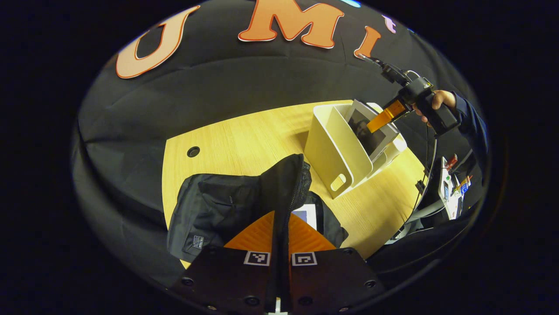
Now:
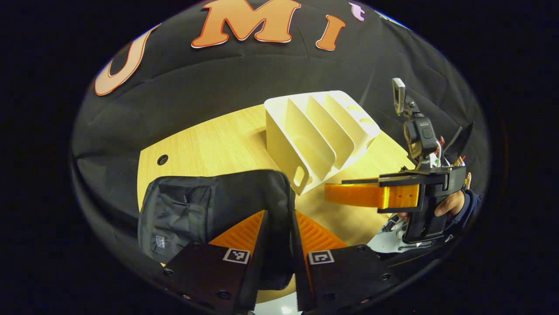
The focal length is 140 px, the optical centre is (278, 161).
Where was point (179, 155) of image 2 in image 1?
[212, 148]
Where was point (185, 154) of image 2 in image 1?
[219, 148]
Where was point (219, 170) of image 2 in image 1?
[257, 167]
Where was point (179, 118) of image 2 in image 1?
[213, 110]
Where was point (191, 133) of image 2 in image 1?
[225, 127]
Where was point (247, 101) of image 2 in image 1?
[283, 101]
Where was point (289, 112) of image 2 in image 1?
[334, 120]
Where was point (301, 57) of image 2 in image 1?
[340, 64]
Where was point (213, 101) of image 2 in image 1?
[251, 97]
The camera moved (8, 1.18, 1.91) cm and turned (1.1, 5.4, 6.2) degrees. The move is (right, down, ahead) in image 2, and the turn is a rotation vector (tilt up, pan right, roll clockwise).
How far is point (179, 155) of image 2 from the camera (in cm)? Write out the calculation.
Match in image 1: (212, 148)
Lens distortion: too large to triangulate
Depth ≈ 43.8 cm
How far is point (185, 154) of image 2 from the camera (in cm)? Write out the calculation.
Match in image 1: (219, 148)
Lens distortion: too large to triangulate
Depth ≈ 44.3 cm
